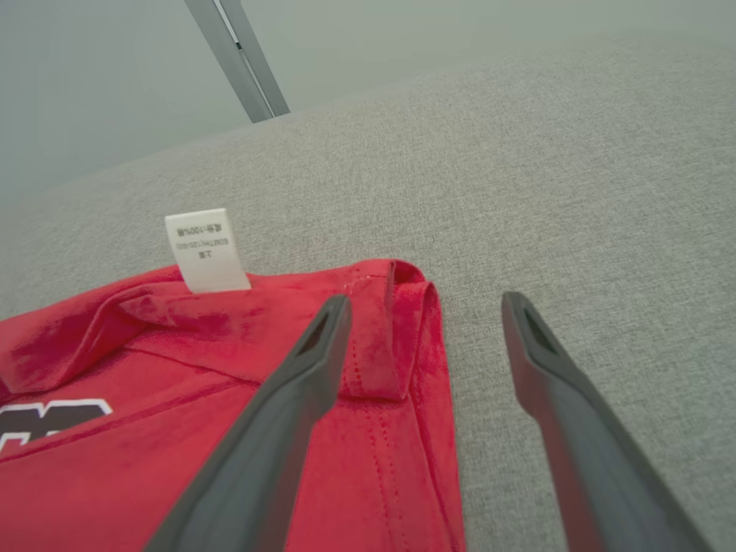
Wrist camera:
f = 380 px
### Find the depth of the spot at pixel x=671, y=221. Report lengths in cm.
15.6 centimetres, roughly.

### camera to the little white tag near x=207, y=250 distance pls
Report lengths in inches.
Estimated at 5.8 inches.

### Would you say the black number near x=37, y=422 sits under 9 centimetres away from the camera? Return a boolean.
False

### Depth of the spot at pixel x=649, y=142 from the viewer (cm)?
Its depth is about 19.5 centimetres.

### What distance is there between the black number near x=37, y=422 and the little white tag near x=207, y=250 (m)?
Straight line: 0.123 metres.

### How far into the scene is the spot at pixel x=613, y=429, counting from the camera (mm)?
Looks like 62 millimetres.

